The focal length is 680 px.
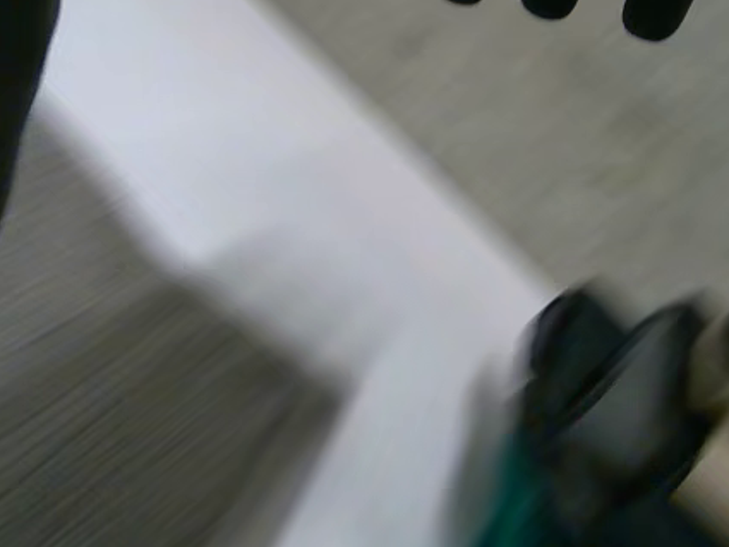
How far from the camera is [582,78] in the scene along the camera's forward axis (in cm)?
55.0

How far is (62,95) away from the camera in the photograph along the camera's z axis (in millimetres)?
341

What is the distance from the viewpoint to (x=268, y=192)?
0.43 metres

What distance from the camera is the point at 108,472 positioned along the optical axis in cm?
22.9

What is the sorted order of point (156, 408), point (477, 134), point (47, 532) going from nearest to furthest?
point (47, 532) < point (156, 408) < point (477, 134)

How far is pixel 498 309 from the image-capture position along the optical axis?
22.51 inches

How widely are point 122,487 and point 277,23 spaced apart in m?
0.50

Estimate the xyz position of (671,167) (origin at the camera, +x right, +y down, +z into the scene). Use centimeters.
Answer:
(24.9, -8.7, 55.0)

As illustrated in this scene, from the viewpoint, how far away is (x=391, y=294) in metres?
0.45

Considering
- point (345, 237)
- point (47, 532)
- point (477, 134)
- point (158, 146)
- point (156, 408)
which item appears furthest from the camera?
point (477, 134)

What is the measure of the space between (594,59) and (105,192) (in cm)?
40.6

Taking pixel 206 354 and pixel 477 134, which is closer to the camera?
pixel 206 354

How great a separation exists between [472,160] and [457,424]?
0.28 metres

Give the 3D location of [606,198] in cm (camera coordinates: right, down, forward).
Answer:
(20.4, -6.4, 57.5)

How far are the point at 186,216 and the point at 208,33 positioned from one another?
9.64 inches

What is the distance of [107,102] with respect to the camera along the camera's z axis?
36.7cm

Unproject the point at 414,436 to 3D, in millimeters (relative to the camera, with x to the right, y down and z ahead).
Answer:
(26, 86, 364)

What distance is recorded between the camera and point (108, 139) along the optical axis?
13.61 inches

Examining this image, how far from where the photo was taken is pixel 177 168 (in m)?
0.37

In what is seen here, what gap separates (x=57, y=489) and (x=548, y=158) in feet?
1.56

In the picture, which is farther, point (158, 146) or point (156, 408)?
point (158, 146)

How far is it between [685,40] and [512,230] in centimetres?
20.5

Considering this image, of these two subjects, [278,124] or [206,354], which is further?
[278,124]
